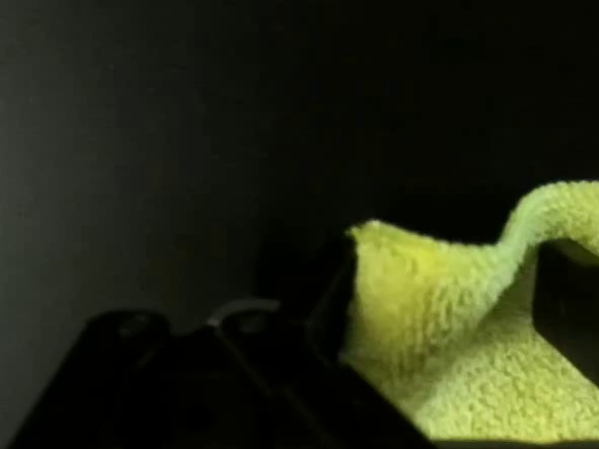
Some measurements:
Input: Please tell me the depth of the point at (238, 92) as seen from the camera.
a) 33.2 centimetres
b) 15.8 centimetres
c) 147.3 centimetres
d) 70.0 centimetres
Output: b
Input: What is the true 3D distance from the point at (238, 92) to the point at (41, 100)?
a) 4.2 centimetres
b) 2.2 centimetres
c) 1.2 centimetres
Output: a
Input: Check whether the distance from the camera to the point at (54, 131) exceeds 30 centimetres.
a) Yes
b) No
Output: b
